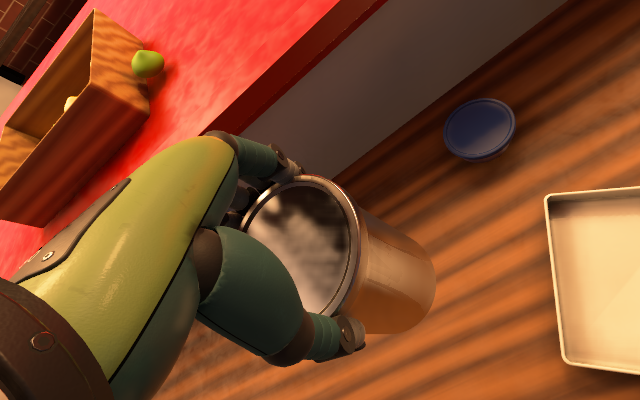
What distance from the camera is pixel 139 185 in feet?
0.321

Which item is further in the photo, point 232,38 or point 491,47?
point 491,47

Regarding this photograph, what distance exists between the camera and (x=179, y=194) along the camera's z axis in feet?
0.319

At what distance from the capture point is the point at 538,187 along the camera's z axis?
1.671 feet

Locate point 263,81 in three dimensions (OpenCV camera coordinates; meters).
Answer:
(-0.085, -0.178, 0.505)

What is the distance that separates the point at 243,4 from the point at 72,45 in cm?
50.0

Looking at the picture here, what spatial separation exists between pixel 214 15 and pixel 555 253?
748 millimetres

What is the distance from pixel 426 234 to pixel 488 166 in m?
0.152

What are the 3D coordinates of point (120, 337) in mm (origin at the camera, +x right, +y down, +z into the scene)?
(-40, 27, 67)

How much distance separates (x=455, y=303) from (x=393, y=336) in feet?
0.377

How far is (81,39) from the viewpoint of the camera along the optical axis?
82.6 cm

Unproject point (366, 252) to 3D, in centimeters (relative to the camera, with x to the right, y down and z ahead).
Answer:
(2.2, 2.5, 16.0)

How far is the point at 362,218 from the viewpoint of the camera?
6.60 inches

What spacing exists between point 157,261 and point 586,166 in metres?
0.589

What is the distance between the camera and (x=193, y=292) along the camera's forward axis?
86 mm

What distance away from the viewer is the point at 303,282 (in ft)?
0.558

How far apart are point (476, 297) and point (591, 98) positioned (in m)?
0.348

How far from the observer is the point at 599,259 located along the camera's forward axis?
0.440m

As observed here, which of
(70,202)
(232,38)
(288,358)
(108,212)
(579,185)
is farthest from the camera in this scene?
(70,202)

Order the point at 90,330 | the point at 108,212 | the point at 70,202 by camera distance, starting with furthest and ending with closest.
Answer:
1. the point at 70,202
2. the point at 108,212
3. the point at 90,330

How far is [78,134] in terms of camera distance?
67.8cm

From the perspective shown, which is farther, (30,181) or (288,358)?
(30,181)

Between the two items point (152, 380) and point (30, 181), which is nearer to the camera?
point (152, 380)
